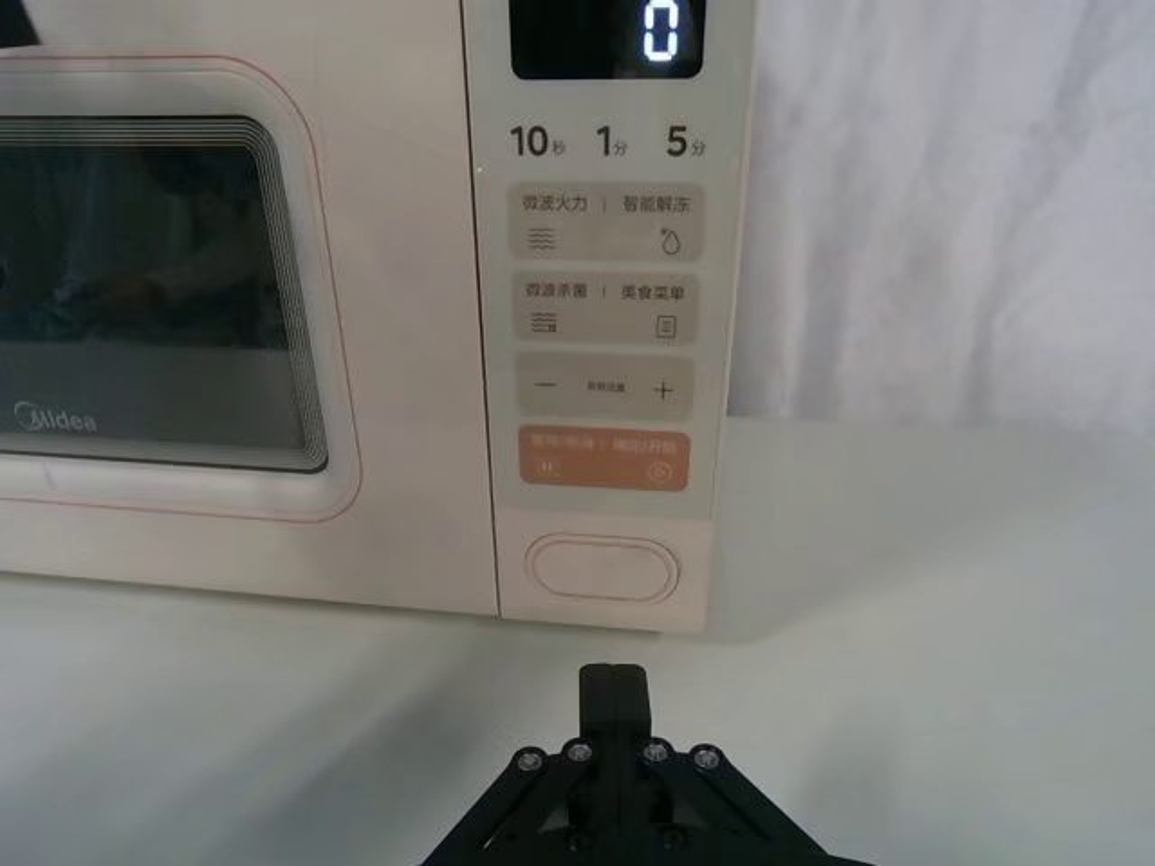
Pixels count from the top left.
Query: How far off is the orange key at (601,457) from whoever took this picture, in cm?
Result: About 24.3 cm.
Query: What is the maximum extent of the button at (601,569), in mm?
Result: My estimate is 56 mm.
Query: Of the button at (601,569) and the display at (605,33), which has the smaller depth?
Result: The display is closer.
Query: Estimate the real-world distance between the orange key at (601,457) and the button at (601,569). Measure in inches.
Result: approx 1.8 in
